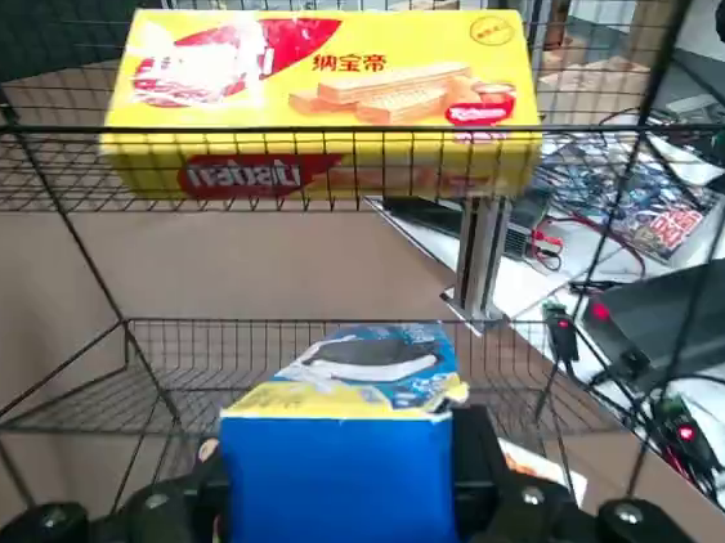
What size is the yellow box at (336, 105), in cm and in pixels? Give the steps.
True size ≈ 19.7 cm
Endpoints: (110, 105), (536, 105)
Size in the image = 536 - 110 = 426 px
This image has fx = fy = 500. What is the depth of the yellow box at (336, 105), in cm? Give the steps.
Depth = focal length × true size / size in the image = 500 × 19.7 / 426 = 23.1 cm
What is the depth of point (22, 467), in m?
0.506
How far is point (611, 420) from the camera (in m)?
0.550
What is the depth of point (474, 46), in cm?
24.5
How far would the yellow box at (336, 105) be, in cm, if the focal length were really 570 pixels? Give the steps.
Depth = focal length × true size / size in the image = 570 × 19.7 / 426 = 26.4 cm
